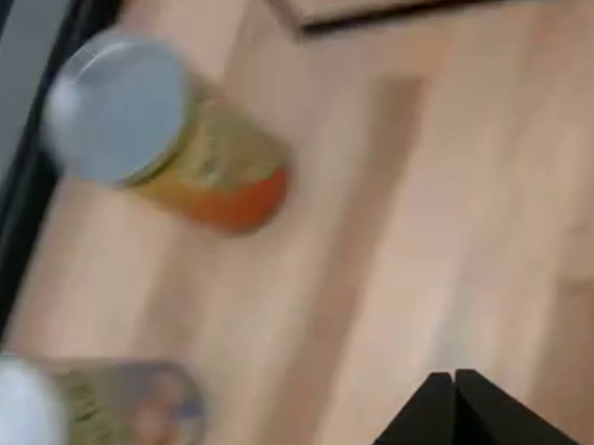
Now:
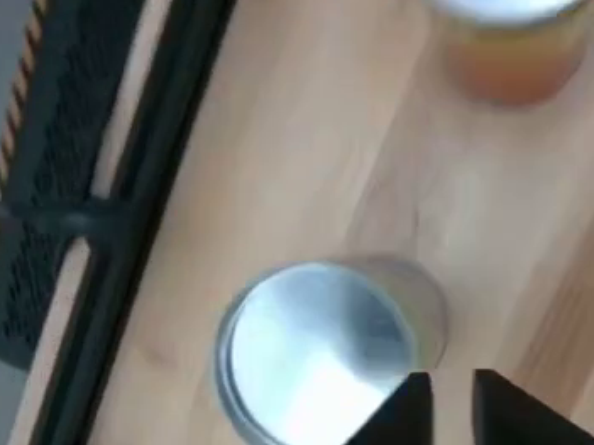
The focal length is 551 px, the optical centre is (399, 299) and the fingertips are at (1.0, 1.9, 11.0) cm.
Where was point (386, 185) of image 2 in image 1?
[158, 307]
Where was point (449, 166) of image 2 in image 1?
[200, 289]
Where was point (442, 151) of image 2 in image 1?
[196, 276]
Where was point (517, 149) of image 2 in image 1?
[247, 269]
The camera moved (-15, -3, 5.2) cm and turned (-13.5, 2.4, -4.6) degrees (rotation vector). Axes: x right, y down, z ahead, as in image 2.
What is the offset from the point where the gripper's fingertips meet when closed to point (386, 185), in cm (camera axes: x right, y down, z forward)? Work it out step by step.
Same point in image 1: (158, 307)
Lens distortion: small
Corrected for the turn = (158, 307) rotated by (13.5, -2.4, 4.6) degrees = (128, 152)
Parallax in x = 128 − 386 = -258 px
Pixels from centre = 128 − 399 = -271 px
Depth = (focal length × move right − pixels from centre × move ahead) / parallax = (551 × (-15) − (-271) × 5.2) / (-258) = (-8265 − (-1409.2)) / (-258) = -6855.8 / (-258) = 26.6 cm
Right of the camera = (x − centre x) × depth / focal length = (386 − 399) × 26.6 / 551 = -0.6 cm
Down from the camera = (y − centre y) × depth / focal length = (185 − 299) × 26.6 / 551 = -5.5 cm
From the fingertips = (right, down, depth) − fingertips = (-0.6, -5.5, 26.6) − (1.0, 1.9, 11.0) = (-1.6, -7.4, 15.6) cm
Between the fingers? no
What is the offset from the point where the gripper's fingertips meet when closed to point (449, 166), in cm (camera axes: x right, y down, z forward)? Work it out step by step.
Same point in image 1: (200, 289)
Lens distortion: small
Corrected for the turn = (200, 289) rotated by (13.5, -2.4, 4.6) degrees = (172, 137)
Parallax in x = 172 − 449 = -277 px
Pixels from centre = 172 − 399 = -227 px
Depth = (focal length × move right − pixels from centre × move ahead) / parallax = (551 × (-15) − (-227) × 5.2) / (-277) = (-8265 − (-1180.4)) / (-277) = -7084.6 / (-277) = 25.6 cm
Right of the camera = (x − centre x) × depth / focal length = (449 − 399) × 25.6 / 551 = 2.3 cm
Down from the camera = (y − centre y) × depth / focal length = (166 − 299) × 25.6 / 551 = -6.2 cm
From the fingertips = (right, down, depth) − fingertips = (2.3, -6.2, 25.6) − (1.0, 1.9, 11.0) = (1.3, -8.1, 14.6) cm
Between the fingers? no
